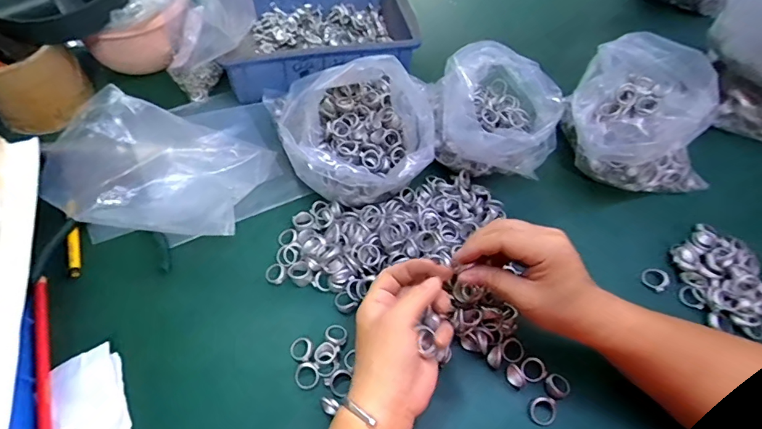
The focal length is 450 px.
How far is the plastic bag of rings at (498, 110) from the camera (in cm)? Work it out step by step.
Edge pixels: (492, 40), (492, 173)
Physical size ≈ 14.7 cm
Size in pixels = 173 - 40 = 133 px
Distance = focal length * physical size / size in pixels = 450 * 14.7 / 133 = 49.7 cm
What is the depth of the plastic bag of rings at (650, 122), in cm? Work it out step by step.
Edge pixels: (640, 32), (640, 192)
Physical size ≈ 17.1 cm
Size in pixels = 192 - 32 = 160 px
Distance = focal length * physical size / size in pixels = 450 * 17.1 / 160 = 48.1 cm
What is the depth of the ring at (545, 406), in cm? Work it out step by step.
Edge pixels: (542, 396), (542, 426)
Physical size ≈ 2.6 cm
Size in pixels = 426 - 396 = 30 px
Distance = focal length * physical size / size in pixels = 450 * 2.6 / 30 = 39.0 cm
